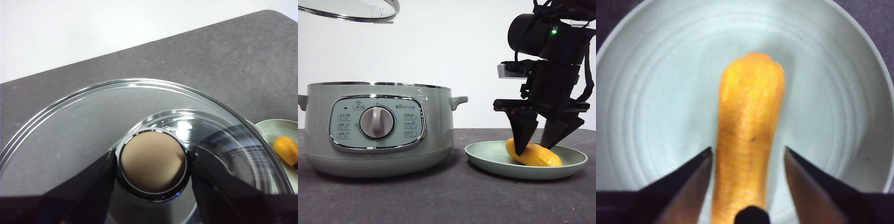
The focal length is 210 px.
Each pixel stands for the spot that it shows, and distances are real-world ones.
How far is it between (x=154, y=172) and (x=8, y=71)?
0.725 metres

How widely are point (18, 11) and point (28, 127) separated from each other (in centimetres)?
54.1

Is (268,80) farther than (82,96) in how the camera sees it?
Yes

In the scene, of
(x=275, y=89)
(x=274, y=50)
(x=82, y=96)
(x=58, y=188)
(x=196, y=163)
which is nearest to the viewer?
(x=58, y=188)

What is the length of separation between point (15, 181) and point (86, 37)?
1.504ft

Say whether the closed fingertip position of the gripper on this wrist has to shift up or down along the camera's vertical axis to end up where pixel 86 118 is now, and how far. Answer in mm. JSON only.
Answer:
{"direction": "up", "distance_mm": 21}

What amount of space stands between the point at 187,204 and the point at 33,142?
0.130 meters

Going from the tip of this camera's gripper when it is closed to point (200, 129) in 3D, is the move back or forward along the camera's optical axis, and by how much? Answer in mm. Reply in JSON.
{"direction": "forward", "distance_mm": 51}

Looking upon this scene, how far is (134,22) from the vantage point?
715 millimetres

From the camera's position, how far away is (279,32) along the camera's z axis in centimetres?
79.8

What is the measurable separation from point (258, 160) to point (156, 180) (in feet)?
0.336

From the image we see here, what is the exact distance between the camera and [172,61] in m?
0.723

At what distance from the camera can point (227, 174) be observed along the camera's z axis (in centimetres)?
9.6

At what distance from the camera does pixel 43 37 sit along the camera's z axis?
0.629 metres

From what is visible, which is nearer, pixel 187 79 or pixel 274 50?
pixel 187 79

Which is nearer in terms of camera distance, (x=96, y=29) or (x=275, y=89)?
(x=275, y=89)

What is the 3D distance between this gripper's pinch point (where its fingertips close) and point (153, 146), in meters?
0.020

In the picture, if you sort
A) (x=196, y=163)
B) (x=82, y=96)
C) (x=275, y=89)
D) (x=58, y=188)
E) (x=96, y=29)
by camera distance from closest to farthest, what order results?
(x=58, y=188), (x=196, y=163), (x=82, y=96), (x=275, y=89), (x=96, y=29)

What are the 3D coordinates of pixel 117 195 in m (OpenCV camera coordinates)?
(-0.020, 0.047, 0.121)

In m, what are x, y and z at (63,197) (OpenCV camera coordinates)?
(-0.032, 0.030, 0.076)

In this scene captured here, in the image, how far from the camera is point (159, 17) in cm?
74.0

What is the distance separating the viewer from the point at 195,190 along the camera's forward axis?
0.111m

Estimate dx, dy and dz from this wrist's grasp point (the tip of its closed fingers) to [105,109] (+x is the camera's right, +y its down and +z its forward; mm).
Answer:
(-42, -30, 59)

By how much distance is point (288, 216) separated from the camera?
0.053 m

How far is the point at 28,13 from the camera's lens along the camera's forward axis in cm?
57.1

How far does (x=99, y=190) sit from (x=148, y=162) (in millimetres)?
29

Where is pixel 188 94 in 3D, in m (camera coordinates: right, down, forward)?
(0.033, -0.017, 0.194)
